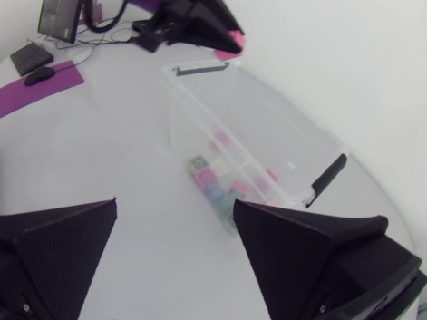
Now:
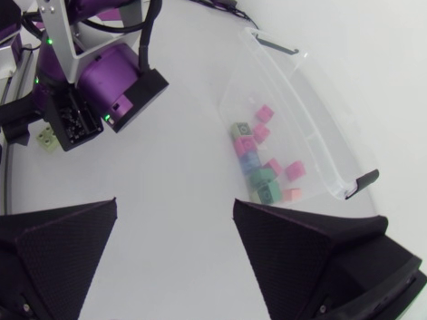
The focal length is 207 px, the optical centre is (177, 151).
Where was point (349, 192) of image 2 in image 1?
[308, 200]
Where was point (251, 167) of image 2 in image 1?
[216, 197]
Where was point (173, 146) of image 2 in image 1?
[137, 203]
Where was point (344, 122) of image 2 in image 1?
[296, 116]
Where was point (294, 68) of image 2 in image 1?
[231, 81]
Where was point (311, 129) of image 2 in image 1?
[245, 154]
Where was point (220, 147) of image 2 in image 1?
[182, 187]
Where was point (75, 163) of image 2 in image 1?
hidden
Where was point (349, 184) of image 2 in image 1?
[304, 193]
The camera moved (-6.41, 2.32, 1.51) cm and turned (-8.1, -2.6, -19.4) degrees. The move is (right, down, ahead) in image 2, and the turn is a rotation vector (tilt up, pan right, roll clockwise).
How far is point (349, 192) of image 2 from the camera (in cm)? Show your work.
Match in image 1: (308, 200)
Lens distortion: too large to triangulate
Depth by eye ≈ 16.1 cm
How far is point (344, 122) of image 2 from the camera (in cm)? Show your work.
Match in image 1: (296, 116)
Lens distortion: too large to triangulate
Depth by eye ≈ 28.0 cm
